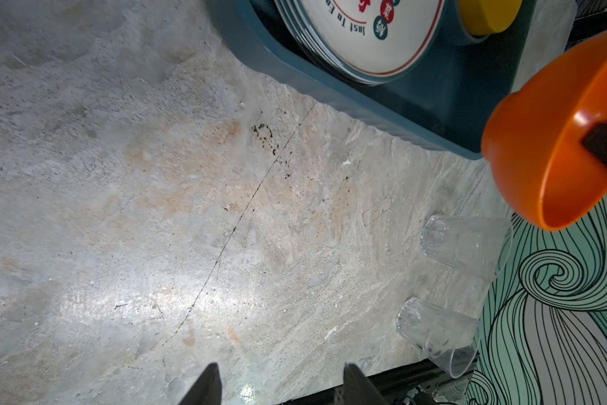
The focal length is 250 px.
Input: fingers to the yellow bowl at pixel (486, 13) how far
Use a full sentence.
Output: The Euclidean distance from the gripper fingertips to the yellow bowl at pixel (486, 13) is 36.1 centimetres.
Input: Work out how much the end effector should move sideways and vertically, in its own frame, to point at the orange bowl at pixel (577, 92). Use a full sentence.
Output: To center the orange bowl at pixel (577, 92) on the tool axis, the gripper moves 16.5 centimetres to the right and 8.9 centimetres up.
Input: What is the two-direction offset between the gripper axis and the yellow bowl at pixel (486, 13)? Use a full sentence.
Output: Aligning the claw with the yellow bowl at pixel (486, 13) in gripper coordinates takes 20.8 centimetres to the right and 15.4 centimetres up.
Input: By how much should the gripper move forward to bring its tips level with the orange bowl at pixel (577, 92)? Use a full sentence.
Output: To be level with the orange bowl at pixel (577, 92), the gripper must still advance 9.3 centimetres.
